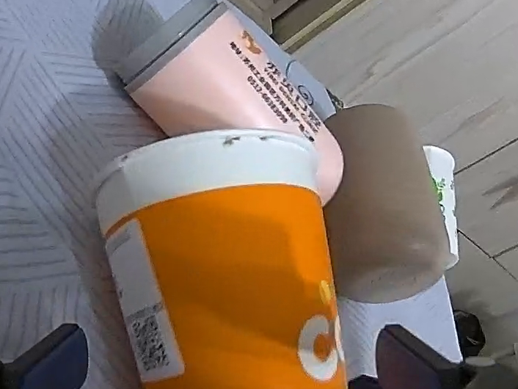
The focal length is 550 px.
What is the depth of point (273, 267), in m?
0.16
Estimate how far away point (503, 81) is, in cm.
71.4
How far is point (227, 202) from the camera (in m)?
0.16
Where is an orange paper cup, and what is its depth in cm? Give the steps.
Location: (213, 230)
Edges: (127, 325), (335, 298)
Size in the image = √((335 − 127)² + (325 − 298)²) = 210 px
True size ≈ 6.7 cm
Depth = focal length × true size / size in the image = 550 × 6.7 / 210 = 17.5 cm
